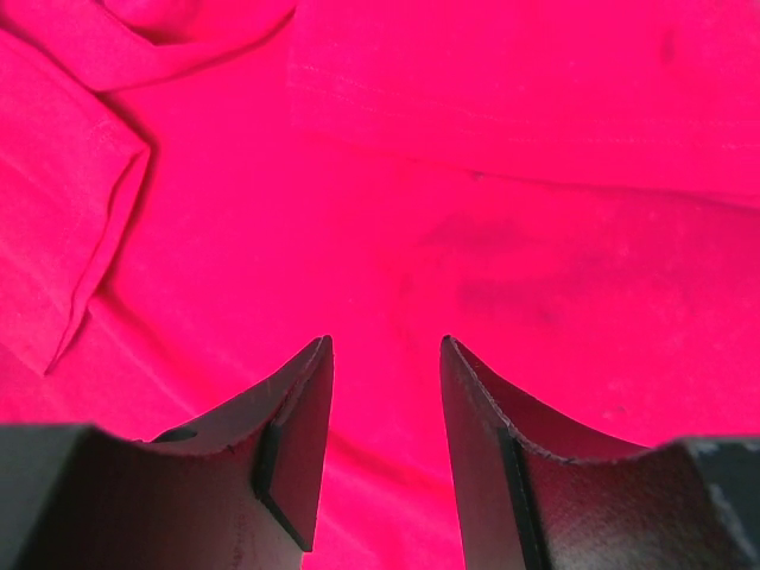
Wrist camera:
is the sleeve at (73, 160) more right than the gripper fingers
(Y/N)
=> N.
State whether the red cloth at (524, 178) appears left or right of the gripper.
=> Right.
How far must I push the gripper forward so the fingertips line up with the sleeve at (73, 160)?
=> ~4.2 inches.
